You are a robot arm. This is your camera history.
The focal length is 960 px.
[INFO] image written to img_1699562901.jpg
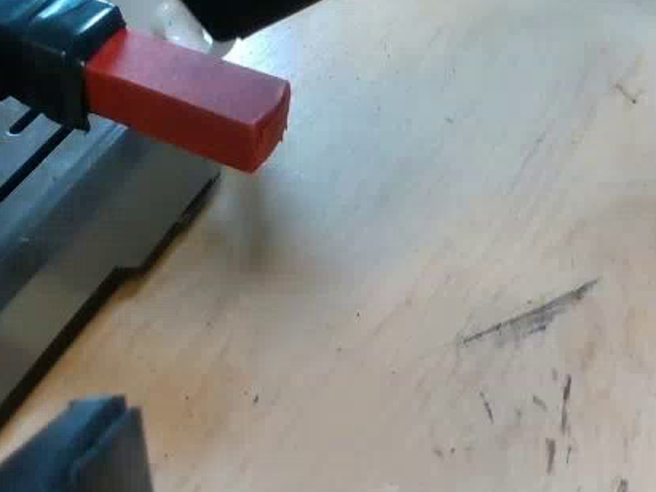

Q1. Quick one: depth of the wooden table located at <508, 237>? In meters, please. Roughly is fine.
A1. 0.41

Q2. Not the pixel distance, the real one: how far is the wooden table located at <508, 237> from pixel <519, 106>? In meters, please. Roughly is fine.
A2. 0.09

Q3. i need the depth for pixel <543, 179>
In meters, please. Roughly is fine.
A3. 0.44

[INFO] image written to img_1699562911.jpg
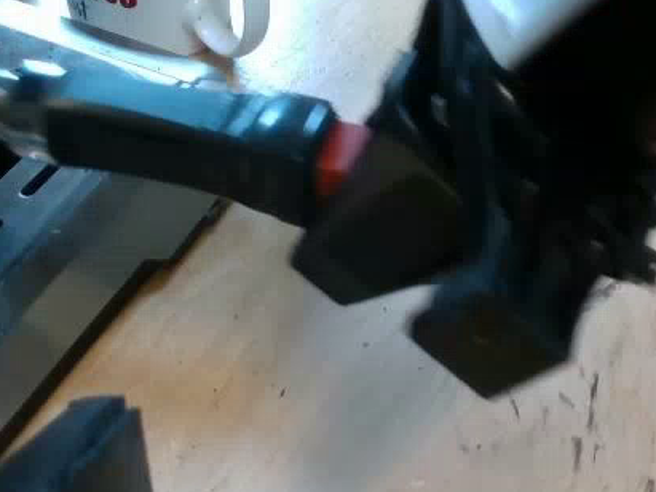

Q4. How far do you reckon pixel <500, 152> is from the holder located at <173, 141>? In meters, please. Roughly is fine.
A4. 0.10

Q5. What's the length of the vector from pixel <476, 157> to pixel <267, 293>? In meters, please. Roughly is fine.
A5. 0.24

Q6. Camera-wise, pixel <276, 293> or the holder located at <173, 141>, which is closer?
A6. holder located at <173, 141>

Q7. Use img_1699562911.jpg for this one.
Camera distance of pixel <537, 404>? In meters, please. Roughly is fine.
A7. 0.35

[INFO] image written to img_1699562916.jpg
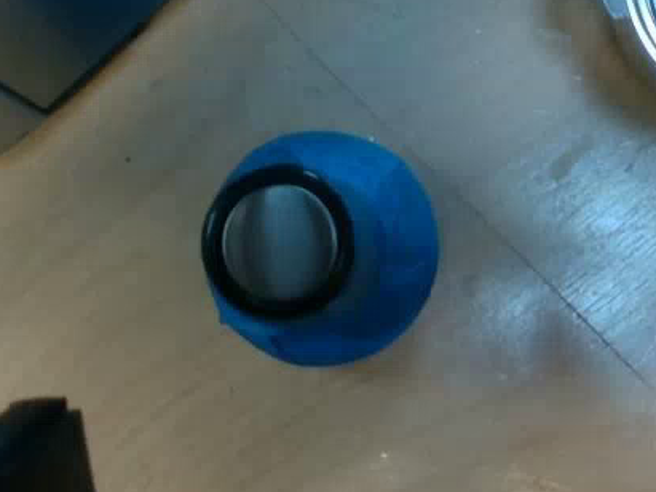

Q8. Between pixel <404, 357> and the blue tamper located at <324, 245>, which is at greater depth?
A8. pixel <404, 357>

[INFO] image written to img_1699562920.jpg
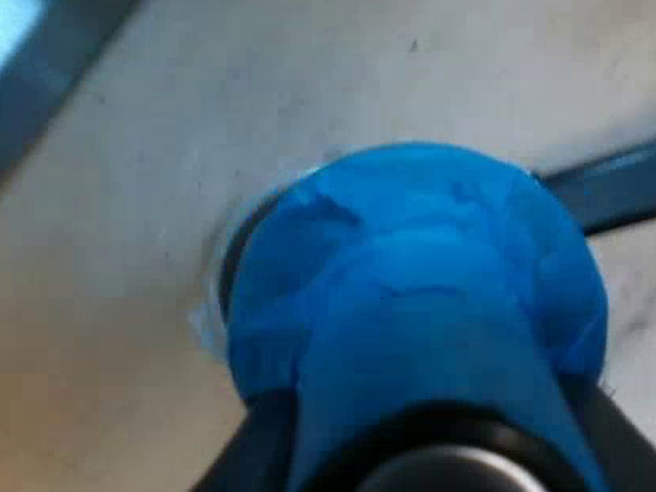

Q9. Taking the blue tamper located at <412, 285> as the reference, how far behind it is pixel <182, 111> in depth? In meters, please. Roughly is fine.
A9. 0.17

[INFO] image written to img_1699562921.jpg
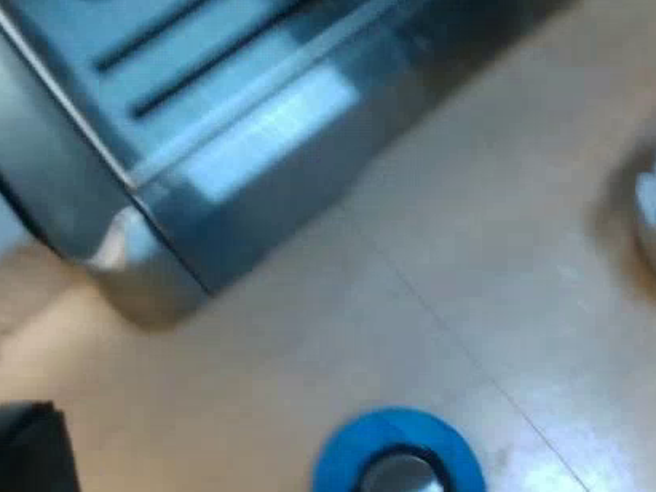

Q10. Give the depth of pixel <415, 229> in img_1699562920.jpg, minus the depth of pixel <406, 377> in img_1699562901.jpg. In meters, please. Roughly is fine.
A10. -0.25

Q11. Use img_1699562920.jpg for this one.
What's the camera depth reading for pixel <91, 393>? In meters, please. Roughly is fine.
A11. 0.26

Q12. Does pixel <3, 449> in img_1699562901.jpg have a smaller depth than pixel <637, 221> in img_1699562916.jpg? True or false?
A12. False

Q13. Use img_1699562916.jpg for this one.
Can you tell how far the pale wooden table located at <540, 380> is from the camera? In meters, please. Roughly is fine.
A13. 0.21

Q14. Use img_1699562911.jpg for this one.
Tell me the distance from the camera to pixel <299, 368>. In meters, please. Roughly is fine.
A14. 0.36

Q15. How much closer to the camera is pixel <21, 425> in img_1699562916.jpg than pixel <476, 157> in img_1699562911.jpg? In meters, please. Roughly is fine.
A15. 0.05

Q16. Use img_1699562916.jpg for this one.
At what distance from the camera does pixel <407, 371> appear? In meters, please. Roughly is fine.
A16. 0.22

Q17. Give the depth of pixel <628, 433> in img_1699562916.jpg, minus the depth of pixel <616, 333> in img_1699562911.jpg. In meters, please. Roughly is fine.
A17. -0.17

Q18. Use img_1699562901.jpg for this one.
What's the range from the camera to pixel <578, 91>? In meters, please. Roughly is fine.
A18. 0.49

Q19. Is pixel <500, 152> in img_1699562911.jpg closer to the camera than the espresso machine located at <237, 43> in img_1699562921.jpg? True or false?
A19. True

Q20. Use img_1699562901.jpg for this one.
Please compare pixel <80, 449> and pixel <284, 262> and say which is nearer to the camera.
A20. pixel <80, 449>

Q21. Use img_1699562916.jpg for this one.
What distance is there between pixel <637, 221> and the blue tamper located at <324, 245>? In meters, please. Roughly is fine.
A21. 0.09

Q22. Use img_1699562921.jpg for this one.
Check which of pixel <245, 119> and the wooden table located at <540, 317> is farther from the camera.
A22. wooden table located at <540, 317>

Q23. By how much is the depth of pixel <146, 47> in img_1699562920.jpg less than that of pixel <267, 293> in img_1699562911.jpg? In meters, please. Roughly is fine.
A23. 0.11

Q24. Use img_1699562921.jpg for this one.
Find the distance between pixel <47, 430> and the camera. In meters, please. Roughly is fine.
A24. 0.11

